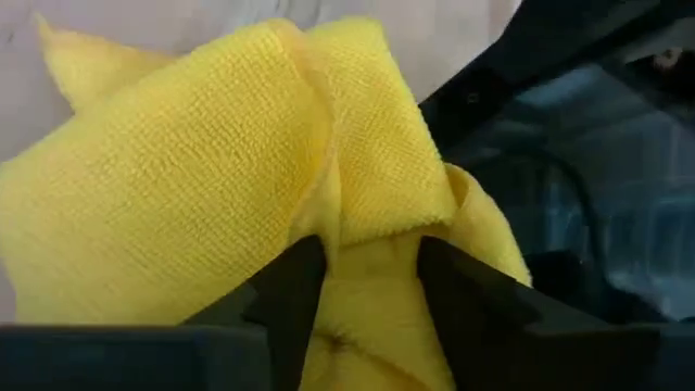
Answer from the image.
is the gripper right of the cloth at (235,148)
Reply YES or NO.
YES
